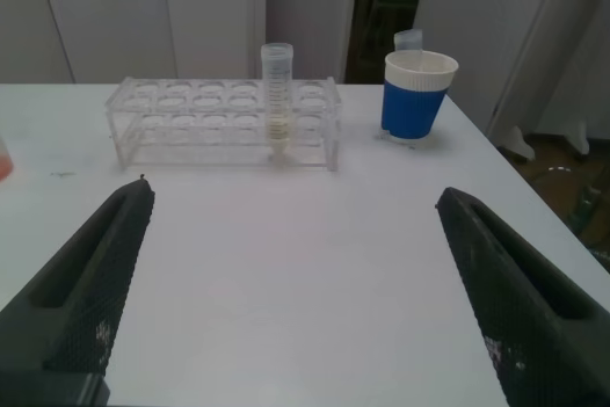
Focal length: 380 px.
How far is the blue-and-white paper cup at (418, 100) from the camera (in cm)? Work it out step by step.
Real size ≈ 10.1 cm
Edges: (416, 139), (422, 51)
Size in pixels = √((422 - 416)² + (139 - 51)²) = 88 px
Distance = focal length · real size / size in pixels = 380 · 10.1 / 88 = 43.6 cm
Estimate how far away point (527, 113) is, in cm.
165.3
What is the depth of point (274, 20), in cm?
120.6
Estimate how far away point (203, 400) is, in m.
0.226
